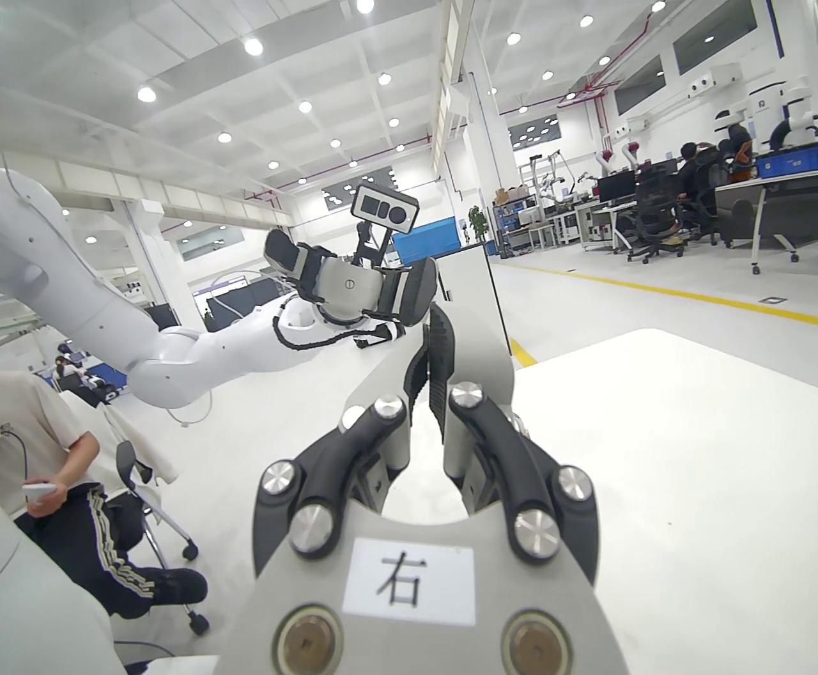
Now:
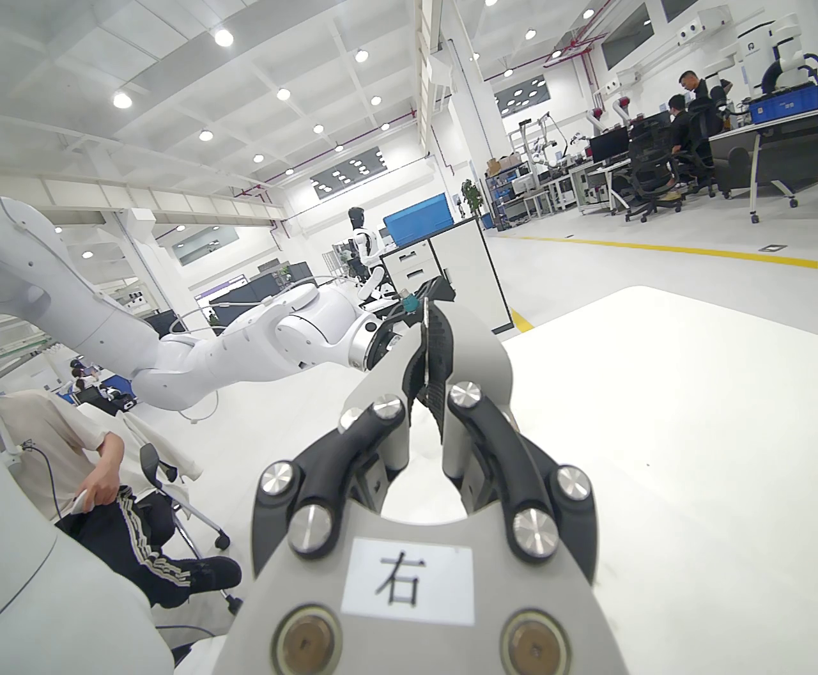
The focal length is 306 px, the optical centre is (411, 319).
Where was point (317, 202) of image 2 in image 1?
[326, 213]
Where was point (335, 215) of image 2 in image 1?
[342, 227]
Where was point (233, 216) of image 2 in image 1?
[241, 218]
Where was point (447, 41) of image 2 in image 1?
[467, 73]
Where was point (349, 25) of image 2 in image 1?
[375, 49]
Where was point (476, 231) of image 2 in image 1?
[482, 256]
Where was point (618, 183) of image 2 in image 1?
[622, 224]
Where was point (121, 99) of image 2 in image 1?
[146, 93]
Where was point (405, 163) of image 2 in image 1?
[416, 184]
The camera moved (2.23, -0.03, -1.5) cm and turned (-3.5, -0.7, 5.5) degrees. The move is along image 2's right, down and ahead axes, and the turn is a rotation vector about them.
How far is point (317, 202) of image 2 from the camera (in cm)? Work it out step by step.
Match in image 1: (326, 213)
Lens distortion: small
Corrected for the turn = (326, 213) rotated by (3.5, 0.7, -5.5) degrees = (317, 201)
Shift in y = 201 - 202 = -1 px, too small to triangulate
Estimated depth ≈ 635.8 cm
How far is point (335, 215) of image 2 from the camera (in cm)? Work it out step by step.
Match in image 1: (342, 227)
Lens distortion: small
Corrected for the turn = (342, 227) rotated by (3.5, 0.7, -5.5) degrees = (335, 214)
Shift in y = 214 - 215 = -1 px, too small to triangulate
Estimated depth ≈ 615.7 cm
